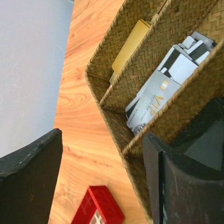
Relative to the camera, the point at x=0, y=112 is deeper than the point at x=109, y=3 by 0.103 meters.
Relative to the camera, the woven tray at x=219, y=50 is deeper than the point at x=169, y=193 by 0.089 meters.
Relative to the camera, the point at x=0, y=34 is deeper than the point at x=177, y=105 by 0.339 meters.
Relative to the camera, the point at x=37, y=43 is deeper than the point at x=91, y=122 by 0.175 meters.
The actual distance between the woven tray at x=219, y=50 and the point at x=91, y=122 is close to 0.289 meters.
